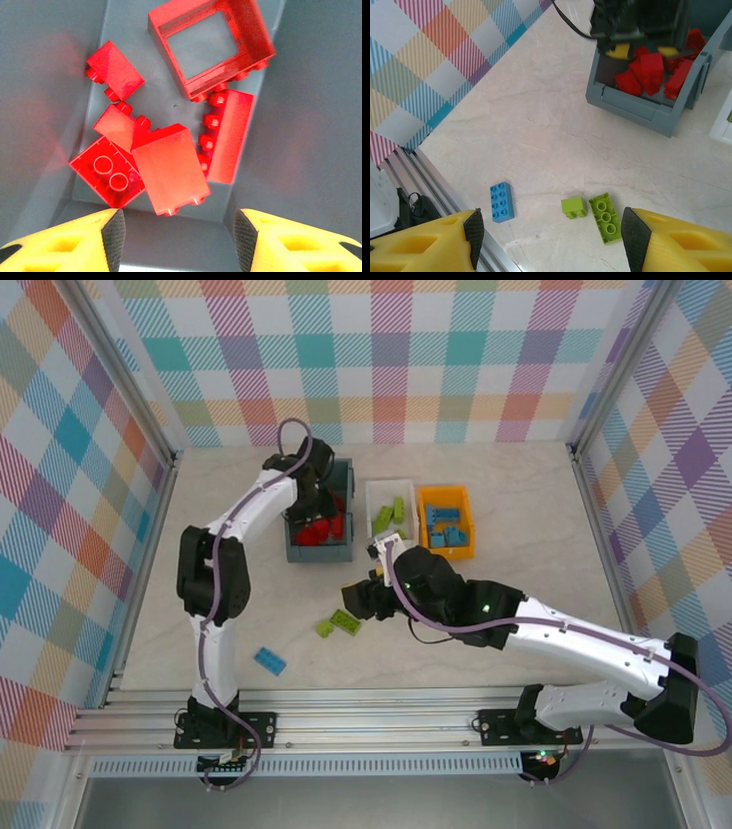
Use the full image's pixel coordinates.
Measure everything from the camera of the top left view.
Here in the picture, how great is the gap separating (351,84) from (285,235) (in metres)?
0.080

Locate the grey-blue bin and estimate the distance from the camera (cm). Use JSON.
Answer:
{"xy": [51, 114], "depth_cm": 10.1}

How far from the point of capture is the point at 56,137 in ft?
0.375

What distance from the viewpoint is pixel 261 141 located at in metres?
0.164

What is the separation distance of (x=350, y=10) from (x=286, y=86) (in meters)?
0.050

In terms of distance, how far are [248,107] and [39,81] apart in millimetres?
120

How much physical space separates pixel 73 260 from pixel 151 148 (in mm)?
63

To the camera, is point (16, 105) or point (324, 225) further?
point (324, 225)

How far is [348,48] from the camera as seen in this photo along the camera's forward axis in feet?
0.353

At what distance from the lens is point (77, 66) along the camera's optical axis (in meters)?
0.122

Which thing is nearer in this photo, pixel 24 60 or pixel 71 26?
pixel 24 60

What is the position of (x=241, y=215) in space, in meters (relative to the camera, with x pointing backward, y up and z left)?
(-0.084, -0.030, -0.024)

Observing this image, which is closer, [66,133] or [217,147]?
[66,133]

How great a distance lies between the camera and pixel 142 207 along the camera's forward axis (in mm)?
184

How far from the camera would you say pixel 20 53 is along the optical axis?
0.224 ft

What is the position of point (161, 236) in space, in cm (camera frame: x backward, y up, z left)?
(-16.0, -7.2, 1.2)

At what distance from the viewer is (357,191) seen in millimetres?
89

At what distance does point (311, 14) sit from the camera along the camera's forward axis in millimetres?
140
